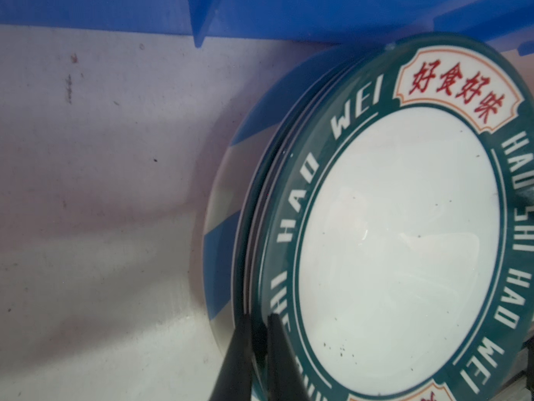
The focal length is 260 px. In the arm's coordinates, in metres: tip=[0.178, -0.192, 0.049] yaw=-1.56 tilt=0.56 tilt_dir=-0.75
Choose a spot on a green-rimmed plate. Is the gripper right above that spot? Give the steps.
Green-rimmed plate: at (403, 236)
Going straight down, the gripper lands at: (222, 285)
Error right in the image ≈ 0.091 m
Error up in the image ≈ 0.021 m
Image right, in the arm's axes = (cos(yaw), sin(yaw)) = (cos(-1.56), sin(-1.56)) = (0.011, -1.000)
Image up, in the arm's axes = (-sin(yaw), cos(yaw)) = (1.000, 0.011)
Move = error right × image right + error up × image up = 0.091 × (0.011, -1.000) + 0.021 × (1.000, 0.011) = (0.022, -0.091) m
Target = tip + move = (0.178, -0.192) + (0.022, -0.091) = (0.200, -0.283) m
Length of the move = √(0.022² + (-0.091)²) = 0.094 m
Lined up (within 0.02 m)? 0.094 ≥ 0.02, so no
